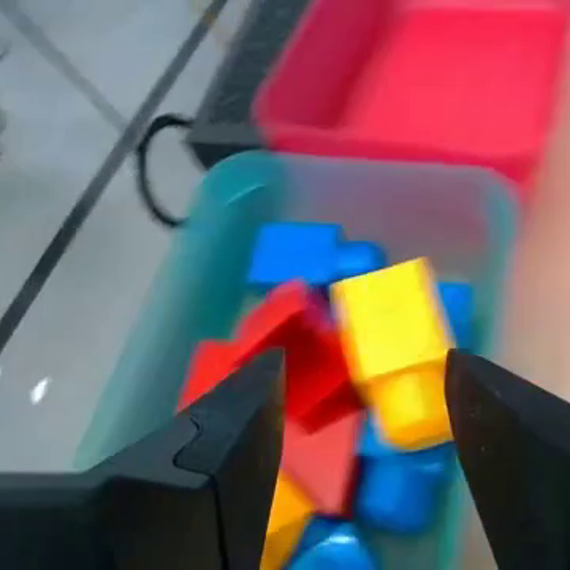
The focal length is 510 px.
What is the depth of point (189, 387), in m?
0.210
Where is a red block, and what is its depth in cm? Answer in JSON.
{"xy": [319, 453], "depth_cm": 18.3}
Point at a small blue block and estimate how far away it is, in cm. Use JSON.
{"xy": [296, 244], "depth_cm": 22.7}
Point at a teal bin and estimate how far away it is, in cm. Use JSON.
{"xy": [434, 211], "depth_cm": 20.9}
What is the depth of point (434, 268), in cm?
23.4
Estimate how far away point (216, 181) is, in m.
0.217
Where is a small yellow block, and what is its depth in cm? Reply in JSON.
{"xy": [396, 331], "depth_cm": 16.4}
